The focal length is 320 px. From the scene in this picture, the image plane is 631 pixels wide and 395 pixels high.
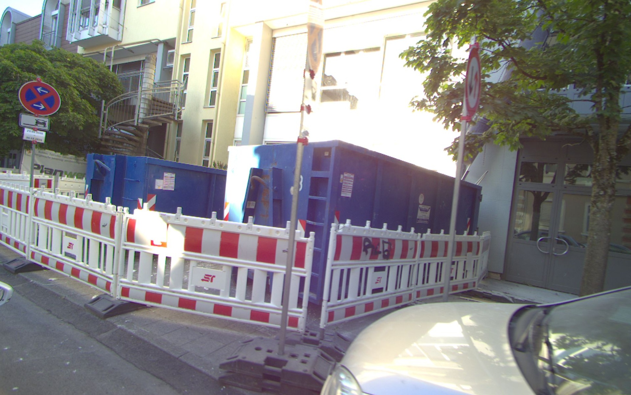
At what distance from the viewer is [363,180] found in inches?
170

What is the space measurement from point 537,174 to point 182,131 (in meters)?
14.4

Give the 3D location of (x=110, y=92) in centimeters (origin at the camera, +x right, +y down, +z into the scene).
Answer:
(-768, -405, 1209)

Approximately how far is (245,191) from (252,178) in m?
0.46

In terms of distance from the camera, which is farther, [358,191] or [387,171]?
[387,171]

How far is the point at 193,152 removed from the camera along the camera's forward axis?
13.8 metres

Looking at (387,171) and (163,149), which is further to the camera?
(163,149)

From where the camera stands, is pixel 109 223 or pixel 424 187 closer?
pixel 109 223

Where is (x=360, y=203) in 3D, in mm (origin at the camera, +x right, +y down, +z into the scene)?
(586, -29, 4328)

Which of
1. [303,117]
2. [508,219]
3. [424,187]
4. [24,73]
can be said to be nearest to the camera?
[303,117]

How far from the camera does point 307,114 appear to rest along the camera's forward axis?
242 centimetres

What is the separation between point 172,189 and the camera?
18.8 ft

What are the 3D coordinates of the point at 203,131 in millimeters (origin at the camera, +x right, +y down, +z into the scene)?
(-4807, -3042, 13696)

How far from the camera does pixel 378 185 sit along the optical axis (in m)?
4.54

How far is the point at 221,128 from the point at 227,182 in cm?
863

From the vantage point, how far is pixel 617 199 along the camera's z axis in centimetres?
406

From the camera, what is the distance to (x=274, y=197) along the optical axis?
4311mm

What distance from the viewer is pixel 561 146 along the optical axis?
7701mm

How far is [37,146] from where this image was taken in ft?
32.3

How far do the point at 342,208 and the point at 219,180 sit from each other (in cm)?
337

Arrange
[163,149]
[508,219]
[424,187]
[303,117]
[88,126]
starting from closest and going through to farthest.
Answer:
[303,117] < [424,187] < [508,219] < [88,126] < [163,149]

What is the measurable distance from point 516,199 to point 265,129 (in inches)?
358

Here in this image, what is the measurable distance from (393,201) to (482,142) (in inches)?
61.1
